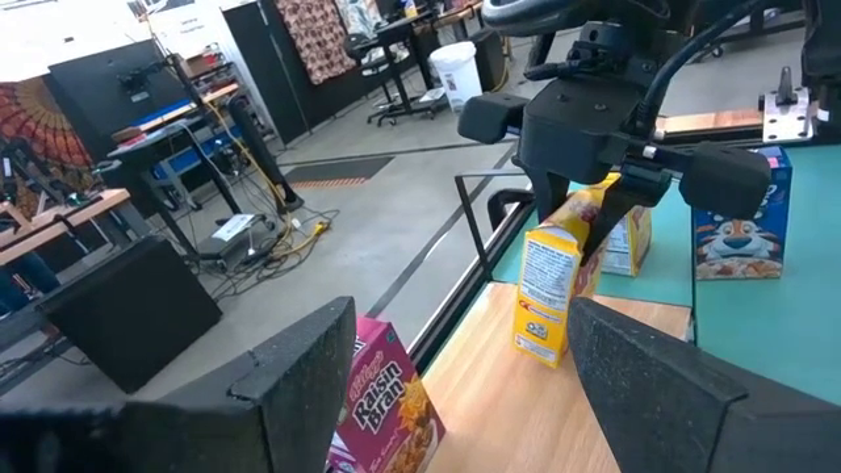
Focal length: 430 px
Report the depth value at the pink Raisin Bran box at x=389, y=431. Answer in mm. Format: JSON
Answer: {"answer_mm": 279}
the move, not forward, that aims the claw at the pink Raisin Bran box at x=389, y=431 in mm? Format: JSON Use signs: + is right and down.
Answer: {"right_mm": -33, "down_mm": 158}
